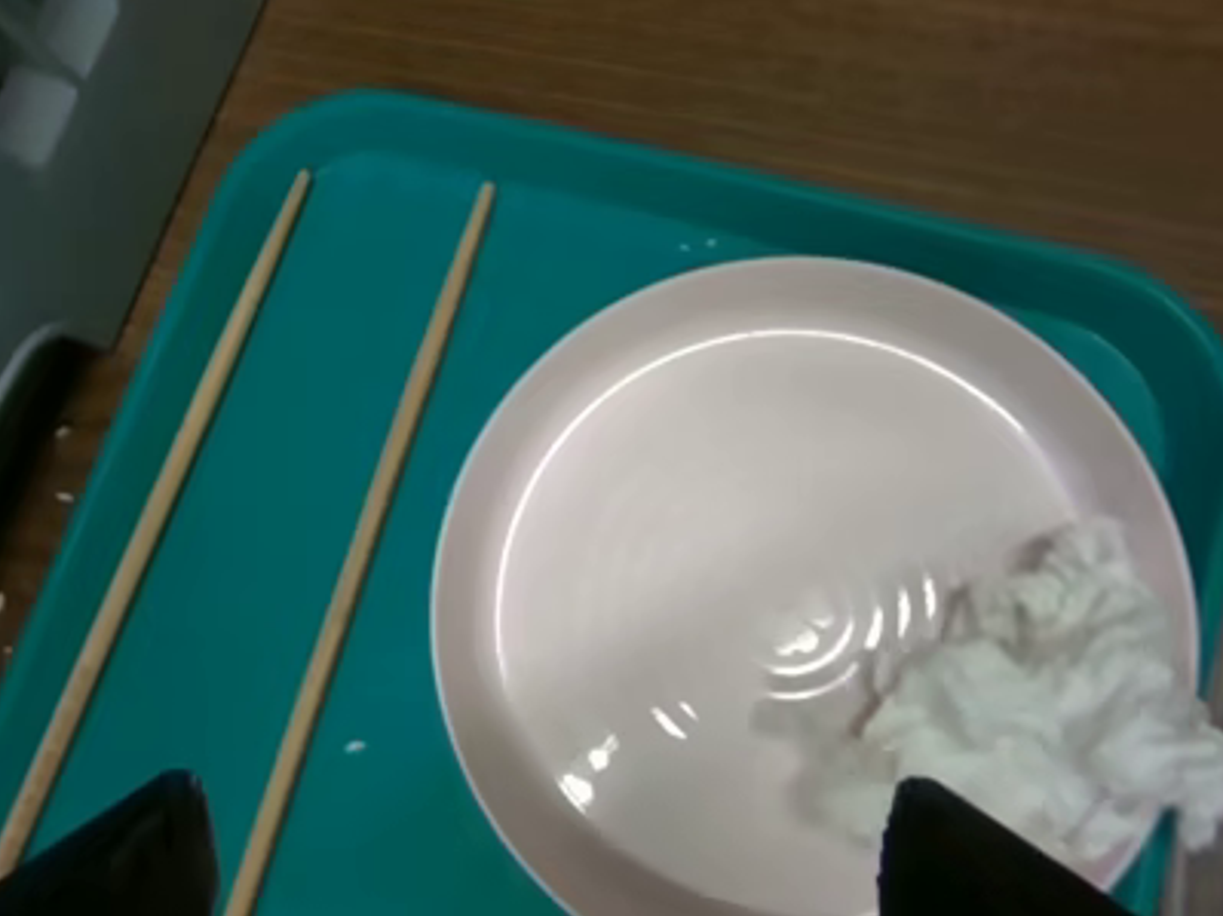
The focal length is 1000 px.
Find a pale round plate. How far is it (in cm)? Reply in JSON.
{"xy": [801, 436], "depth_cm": 27.2}
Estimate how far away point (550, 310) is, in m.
0.299
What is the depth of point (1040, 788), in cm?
23.4
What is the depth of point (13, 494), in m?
0.320
